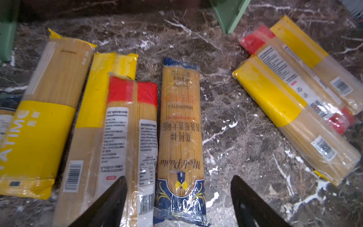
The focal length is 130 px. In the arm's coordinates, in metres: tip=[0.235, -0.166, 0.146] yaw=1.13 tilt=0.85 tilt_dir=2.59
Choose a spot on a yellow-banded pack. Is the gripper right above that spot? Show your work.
Yellow-banded pack: pixel (39, 121)
Where the gripper would land: (168, 173)
Gap right in the picture ≈ -0.201 m
Gap up in the picture ≈ 0.071 m
Picture right, in the arm's axes = (cos(yaw), sin(yaw)) = (cos(1.13), sin(1.13)) = (0.427, 0.904)
Picture up, in the arm's axes = (-sin(yaw), cos(yaw)) = (-0.904, 0.427)
Move = gap right * picture right + gap up * picture up = -0.201 * (0.427, 0.904) + 0.071 * (-0.904, 0.427) = (-0.150, -0.151) m
New position = tip + move = (0.235, -0.166) + (-0.150, -0.151) = (0.085, -0.317) m
Length of the move = sqrt((-0.150)^2 + (-0.151)^2) = 0.213 m
Lined up (within 0.02 m)? 0.213 >= 0.02, so no
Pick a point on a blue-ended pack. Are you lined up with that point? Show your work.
Blue-ended pack: pixel (180, 127)
Where the gripper would land: (168, 173)
Gap right in the picture ≈ 0.020 m
Gap up in the picture ≈ 0.066 m
Picture right, in the arm's axes = (cos(yaw), sin(yaw)) = (cos(1.13), sin(1.13)) = (0.427, 0.904)
Picture up, in the arm's axes = (-sin(yaw), cos(yaw)) = (-0.904, 0.427)
Move = gap right * picture right + gap up * picture up = 0.020 * (0.427, 0.904) + 0.066 * (-0.904, 0.427) = (-0.051, 0.046) m
New position = tip + move = (0.235, -0.166) + (-0.051, 0.046) = (0.184, -0.120) m
Length of the move = sqrt((-0.051)^2 + 0.046^2) = 0.069 m
Lined up (within 0.02 m)? 0.069 >= 0.02, so no
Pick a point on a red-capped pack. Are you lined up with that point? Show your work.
Red-capped pack: pixel (129, 121)
Where the gripper would land: (168, 173)
Gap right in the picture ≈ -0.064 m
Gap up in the picture ≈ 0.072 m
Picture right, in the arm's axes = (cos(yaw), sin(yaw)) = (cos(1.13), sin(1.13)) = (0.427, 0.904)
Picture up, in the arm's axes = (-sin(yaw), cos(yaw)) = (-0.904, 0.427)
Move = gap right * picture right + gap up * picture up = -0.064 * (0.427, 0.904) + 0.072 * (-0.904, 0.427) = (-0.092, -0.027) m
New position = tip + move = (0.235, -0.166) + (-0.092, -0.027) = (0.143, -0.193) m
Length of the move = sqrt((-0.092)^2 + (-0.027)^2) = 0.096 m
Lined up (within 0.02 m)? 0.096 >= 0.02, so no
